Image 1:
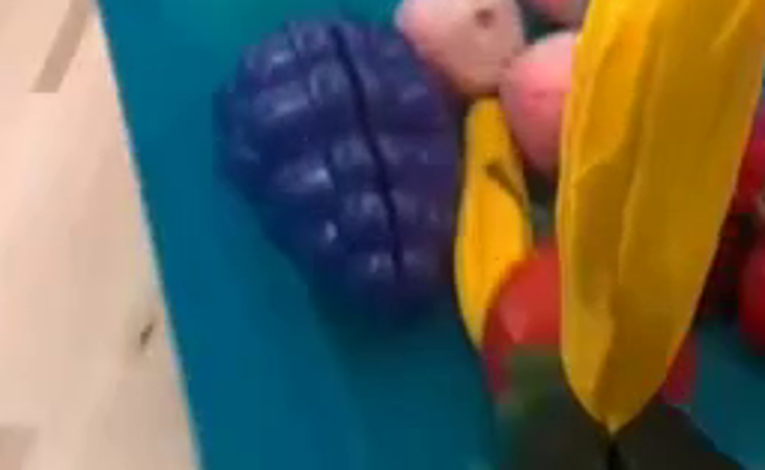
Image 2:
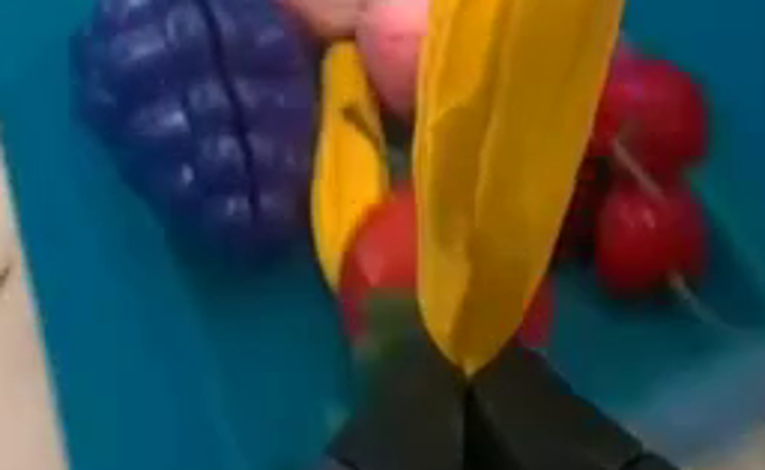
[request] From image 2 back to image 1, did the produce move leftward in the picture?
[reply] No.
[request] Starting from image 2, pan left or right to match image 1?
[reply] Left.
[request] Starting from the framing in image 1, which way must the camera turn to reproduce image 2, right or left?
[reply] Right.
